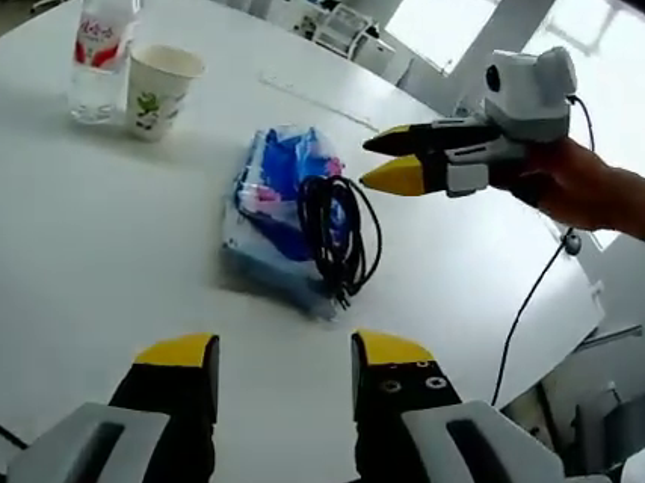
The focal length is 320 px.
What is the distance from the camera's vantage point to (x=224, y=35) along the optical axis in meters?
0.575

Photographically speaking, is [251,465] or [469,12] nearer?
[251,465]

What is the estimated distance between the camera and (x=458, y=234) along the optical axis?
1.737 ft

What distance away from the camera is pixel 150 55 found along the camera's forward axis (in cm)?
22.6

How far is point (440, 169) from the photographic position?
219mm

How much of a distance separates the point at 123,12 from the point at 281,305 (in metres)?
0.269

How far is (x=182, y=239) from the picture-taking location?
226 millimetres

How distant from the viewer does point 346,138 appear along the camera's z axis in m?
0.524

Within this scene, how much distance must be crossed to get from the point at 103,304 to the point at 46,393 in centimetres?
7.1

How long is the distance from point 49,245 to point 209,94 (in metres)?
0.308

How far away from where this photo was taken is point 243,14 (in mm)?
819

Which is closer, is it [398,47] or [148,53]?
[148,53]

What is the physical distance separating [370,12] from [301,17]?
5.918 ft

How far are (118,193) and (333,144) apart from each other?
34.0 cm

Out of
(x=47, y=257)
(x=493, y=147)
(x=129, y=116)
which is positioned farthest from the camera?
(x=129, y=116)

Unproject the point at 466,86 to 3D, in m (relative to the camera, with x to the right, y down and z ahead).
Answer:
(1.514, -1.502, 2.746)

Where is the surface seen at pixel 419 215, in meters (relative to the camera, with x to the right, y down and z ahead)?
(0.152, -0.038, 0.484)

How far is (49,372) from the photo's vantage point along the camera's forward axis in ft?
0.380

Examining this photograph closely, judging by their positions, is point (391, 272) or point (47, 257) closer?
point (47, 257)

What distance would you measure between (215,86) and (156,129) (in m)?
0.186

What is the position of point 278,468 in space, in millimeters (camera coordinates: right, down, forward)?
(-21, 142, 160)

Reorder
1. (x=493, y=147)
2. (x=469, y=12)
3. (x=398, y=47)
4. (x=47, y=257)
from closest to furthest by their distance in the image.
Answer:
1. (x=47, y=257)
2. (x=493, y=147)
3. (x=469, y=12)
4. (x=398, y=47)

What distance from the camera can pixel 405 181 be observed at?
0.229m
